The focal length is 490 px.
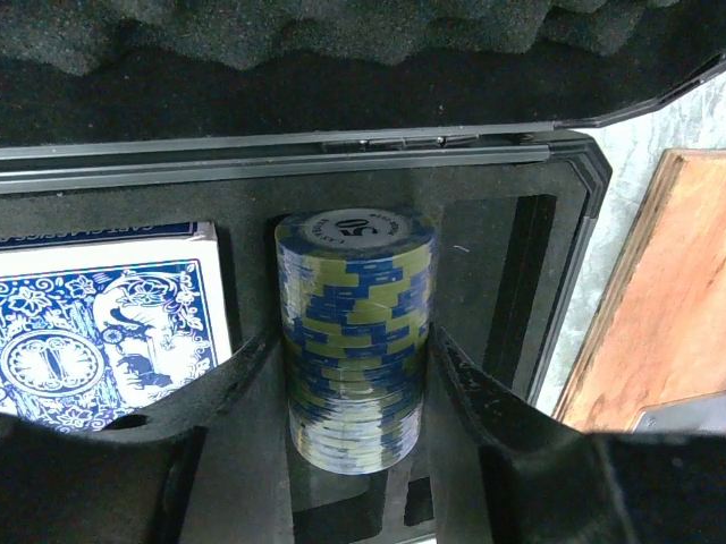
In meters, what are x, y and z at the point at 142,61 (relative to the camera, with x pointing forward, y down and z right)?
(0.106, -0.045, -0.047)

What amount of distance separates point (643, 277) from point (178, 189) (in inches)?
9.00

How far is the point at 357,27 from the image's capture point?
0.355ft

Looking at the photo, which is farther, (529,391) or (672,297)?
(672,297)

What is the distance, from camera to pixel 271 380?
3.80 inches

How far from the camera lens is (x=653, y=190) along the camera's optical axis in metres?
0.225

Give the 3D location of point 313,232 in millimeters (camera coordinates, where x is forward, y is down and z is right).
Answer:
(119, -9, -12)

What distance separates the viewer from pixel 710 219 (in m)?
0.233

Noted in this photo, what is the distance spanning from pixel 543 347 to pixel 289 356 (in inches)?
4.67

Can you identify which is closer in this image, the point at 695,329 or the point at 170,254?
the point at 170,254

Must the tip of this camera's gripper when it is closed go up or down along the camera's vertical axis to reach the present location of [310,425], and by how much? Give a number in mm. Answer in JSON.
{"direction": "down", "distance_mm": 22}

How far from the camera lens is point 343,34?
0.109 m

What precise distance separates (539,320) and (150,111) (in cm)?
14.6

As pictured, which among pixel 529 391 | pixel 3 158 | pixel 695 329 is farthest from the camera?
pixel 695 329

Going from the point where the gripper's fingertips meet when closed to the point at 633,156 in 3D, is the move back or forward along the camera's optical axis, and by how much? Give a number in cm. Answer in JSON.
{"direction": "forward", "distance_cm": 6.7}

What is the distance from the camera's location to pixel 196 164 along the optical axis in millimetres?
117

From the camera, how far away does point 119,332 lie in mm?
129

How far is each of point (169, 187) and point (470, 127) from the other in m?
0.076

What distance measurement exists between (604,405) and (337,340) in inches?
10.02

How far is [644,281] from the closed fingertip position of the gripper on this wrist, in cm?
17.6

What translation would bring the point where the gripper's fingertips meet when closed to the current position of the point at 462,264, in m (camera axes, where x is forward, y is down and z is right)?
(0.035, -0.021, 0.038)

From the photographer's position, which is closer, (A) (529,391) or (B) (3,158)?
(B) (3,158)

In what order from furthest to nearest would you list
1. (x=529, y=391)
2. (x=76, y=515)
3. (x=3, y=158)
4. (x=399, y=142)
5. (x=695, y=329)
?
(x=695, y=329) > (x=529, y=391) > (x=399, y=142) > (x=3, y=158) > (x=76, y=515)

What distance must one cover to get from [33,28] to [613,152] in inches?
8.26

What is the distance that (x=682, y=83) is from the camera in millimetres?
117

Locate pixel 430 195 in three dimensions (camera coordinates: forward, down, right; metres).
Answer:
(0.139, -0.022, 0.019)

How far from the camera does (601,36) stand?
12.3cm
